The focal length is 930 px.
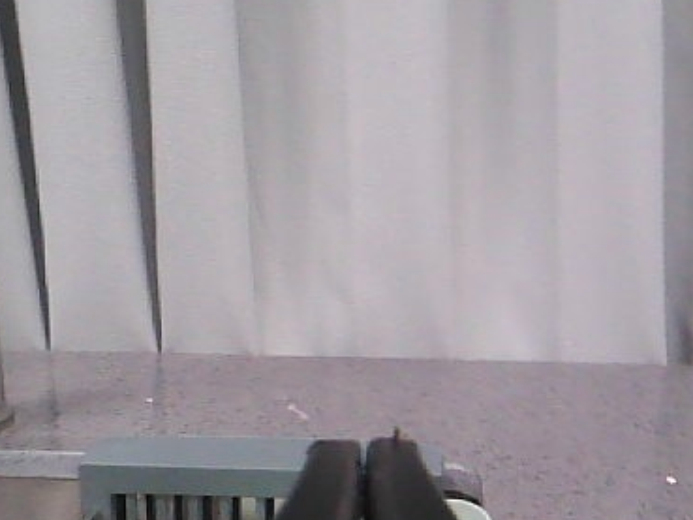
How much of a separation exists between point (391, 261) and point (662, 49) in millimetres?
225

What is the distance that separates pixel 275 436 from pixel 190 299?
0.168 m

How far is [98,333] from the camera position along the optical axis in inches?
26.71

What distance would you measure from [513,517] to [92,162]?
14.93 inches

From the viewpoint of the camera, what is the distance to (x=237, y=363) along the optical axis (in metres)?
0.652

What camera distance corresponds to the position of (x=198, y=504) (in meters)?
0.495

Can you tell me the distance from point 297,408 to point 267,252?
5.36 inches

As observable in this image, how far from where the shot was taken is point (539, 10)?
1.986 ft

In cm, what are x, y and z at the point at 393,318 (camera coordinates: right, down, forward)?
(3.4, 4.2, 65.9)

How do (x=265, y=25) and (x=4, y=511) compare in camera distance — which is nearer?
(x=4, y=511)

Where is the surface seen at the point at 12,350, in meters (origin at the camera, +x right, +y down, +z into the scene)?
(-0.244, 0.066, 0.687)

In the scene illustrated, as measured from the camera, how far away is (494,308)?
65.4 centimetres

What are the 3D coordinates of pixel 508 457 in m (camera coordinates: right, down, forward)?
(0.088, 0.107, 0.501)

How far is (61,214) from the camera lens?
0.659 m

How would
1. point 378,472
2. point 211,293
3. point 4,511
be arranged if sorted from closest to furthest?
point 378,472
point 4,511
point 211,293

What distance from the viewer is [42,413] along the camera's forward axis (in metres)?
0.569

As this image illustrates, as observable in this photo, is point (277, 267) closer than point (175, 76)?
No

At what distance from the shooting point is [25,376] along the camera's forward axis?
2.065ft

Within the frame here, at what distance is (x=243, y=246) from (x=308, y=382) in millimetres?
110

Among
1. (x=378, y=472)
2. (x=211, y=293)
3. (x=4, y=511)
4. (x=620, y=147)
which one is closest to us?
(x=378, y=472)

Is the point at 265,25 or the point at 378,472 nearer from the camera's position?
the point at 378,472

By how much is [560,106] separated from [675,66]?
0.076 meters

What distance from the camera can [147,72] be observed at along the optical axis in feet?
2.091
